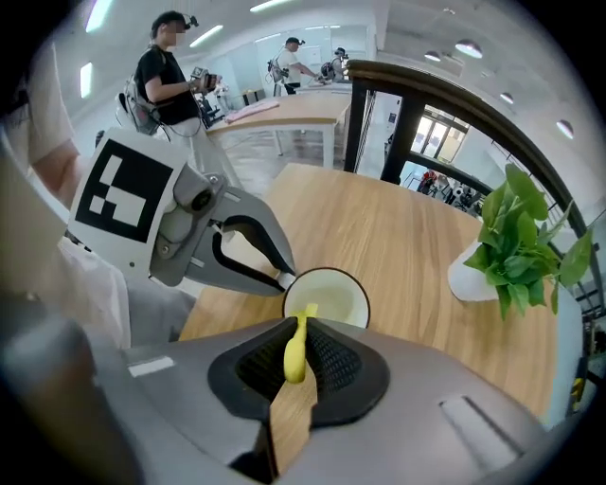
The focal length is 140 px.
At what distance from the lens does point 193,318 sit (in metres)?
0.216

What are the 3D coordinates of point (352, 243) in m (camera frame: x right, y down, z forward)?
(0.091, -0.003, 0.249)

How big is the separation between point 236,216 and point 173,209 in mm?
55

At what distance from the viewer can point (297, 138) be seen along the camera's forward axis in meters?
2.012

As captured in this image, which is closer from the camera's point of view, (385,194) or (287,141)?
(385,194)

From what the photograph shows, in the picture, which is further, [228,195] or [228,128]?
[228,128]

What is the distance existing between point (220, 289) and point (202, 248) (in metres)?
0.163

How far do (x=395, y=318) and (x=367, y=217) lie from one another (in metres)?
0.192

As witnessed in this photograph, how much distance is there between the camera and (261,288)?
0.140 m

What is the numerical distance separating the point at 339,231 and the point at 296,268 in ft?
0.346

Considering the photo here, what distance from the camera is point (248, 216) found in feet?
0.435

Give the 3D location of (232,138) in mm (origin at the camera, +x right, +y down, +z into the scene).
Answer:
(-1487, -2276, 2442)

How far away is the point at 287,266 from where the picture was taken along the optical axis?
156 millimetres

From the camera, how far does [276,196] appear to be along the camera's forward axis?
0.327m

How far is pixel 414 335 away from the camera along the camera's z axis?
0.538 feet

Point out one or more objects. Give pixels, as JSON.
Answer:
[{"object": "yellow brush", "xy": [295, 350]}, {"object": "cup", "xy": [329, 296]}]

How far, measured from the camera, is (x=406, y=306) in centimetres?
18.7
